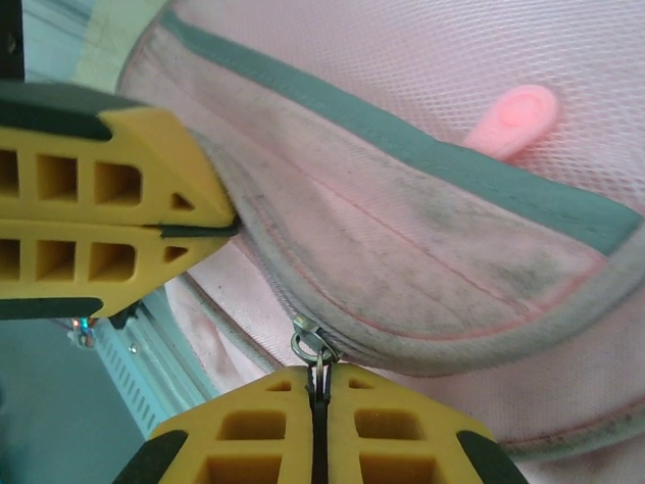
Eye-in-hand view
Question: If I'm looking through this camera, how far away is the spot at pixel (x=136, y=279)? Roughly is fine. Answer in a sentence.
Answer: The camera is 94 mm from the spot at pixel (x=136, y=279).

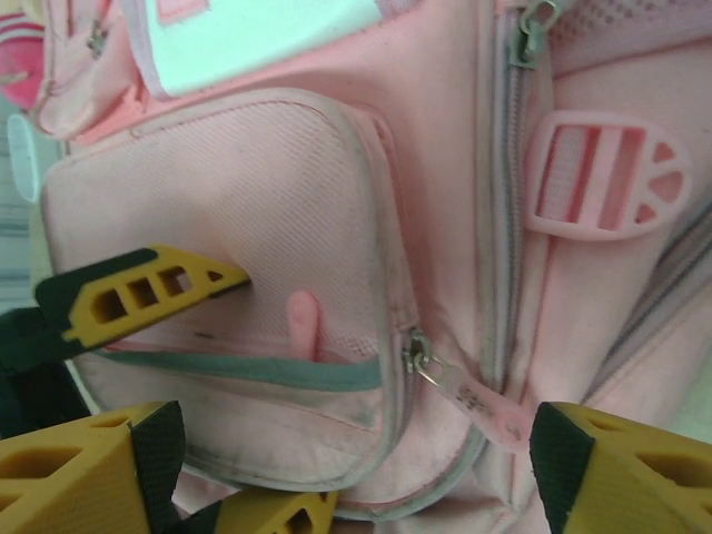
Question: If I'm looking through this camera, how far away is the spot at pixel (x=592, y=284)? Roughly is fine. Answer in a sentence.
Answer: The camera is 128 mm from the spot at pixel (x=592, y=284).

